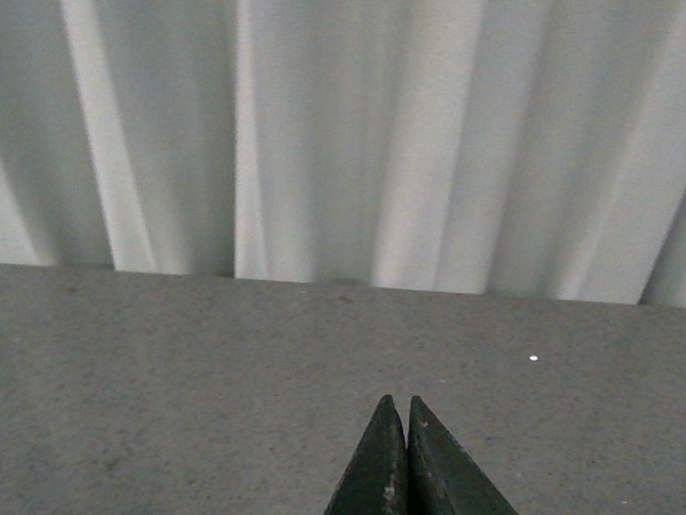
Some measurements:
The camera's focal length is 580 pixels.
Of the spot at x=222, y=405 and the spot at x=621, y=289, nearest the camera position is the spot at x=222, y=405.
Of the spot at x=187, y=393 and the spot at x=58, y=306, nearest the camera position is the spot at x=187, y=393.
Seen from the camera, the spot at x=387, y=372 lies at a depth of 513 mm.
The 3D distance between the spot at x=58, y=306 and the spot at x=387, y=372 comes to 340 mm.
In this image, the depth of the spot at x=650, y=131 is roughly 507 mm.
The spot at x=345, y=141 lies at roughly 568 mm from the camera.
